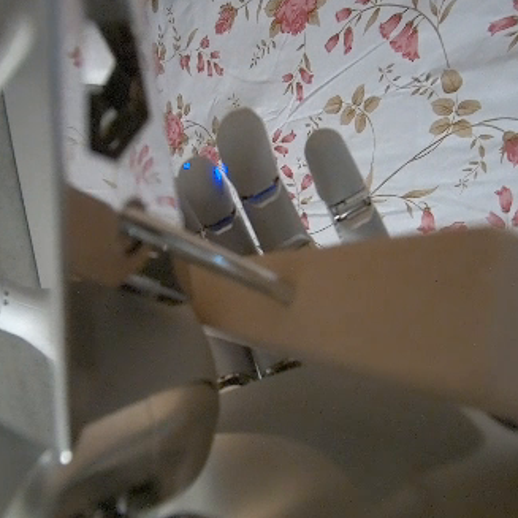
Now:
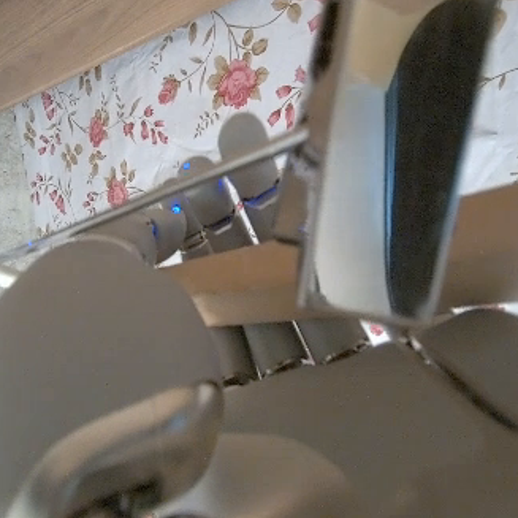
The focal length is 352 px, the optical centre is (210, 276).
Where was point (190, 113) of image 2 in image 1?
[247, 42]
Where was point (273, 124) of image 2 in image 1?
[330, 49]
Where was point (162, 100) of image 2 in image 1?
[218, 30]
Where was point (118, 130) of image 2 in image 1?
[174, 63]
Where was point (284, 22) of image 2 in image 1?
out of view
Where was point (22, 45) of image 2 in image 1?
out of view
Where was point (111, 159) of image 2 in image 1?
[167, 93]
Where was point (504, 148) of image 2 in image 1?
out of view
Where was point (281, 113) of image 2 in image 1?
[339, 37]
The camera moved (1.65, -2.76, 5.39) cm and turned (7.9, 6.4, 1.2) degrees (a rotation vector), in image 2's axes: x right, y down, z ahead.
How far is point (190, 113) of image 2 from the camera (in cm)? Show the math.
In image 1: (247, 42)
Lens distortion: small, but non-square pixels can throw off triangulation
Depth ~ 53.0 cm
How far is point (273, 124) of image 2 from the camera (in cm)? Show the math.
In image 1: (330, 49)
Lens distortion: small, but non-square pixels can throw off triangulation
Depth ~ 45.5 cm
